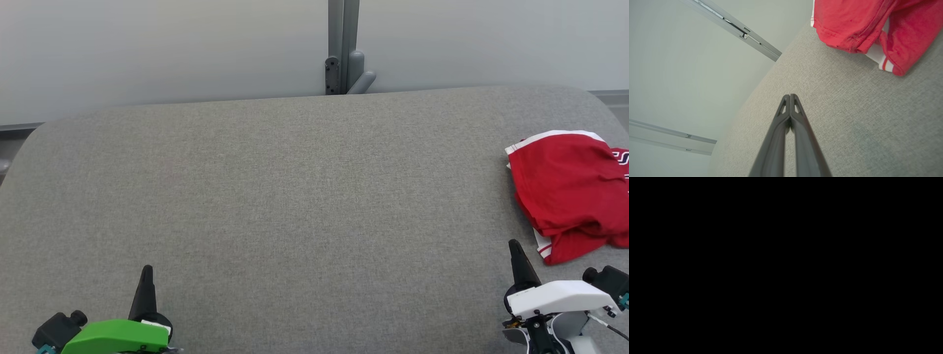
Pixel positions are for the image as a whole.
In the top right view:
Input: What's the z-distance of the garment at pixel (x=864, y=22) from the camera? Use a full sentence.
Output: The camera's distance to the garment at pixel (x=864, y=22) comes out to 12.2 centimetres.
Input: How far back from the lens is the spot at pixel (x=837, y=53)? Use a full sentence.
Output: The estimated depth of the spot at pixel (x=837, y=53) from the camera is 20.2 centimetres.
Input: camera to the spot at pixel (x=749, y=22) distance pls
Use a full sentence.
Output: The range from the camera to the spot at pixel (x=749, y=22) is 63.9 centimetres.
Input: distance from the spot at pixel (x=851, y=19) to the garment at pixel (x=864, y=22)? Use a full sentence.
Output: The segment joining the spot at pixel (x=851, y=19) and the garment at pixel (x=864, y=22) has a length of 2.1 centimetres.
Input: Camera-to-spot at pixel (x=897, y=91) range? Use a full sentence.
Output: In camera coordinates, the spot at pixel (x=897, y=91) has a depth of 12.2 centimetres.
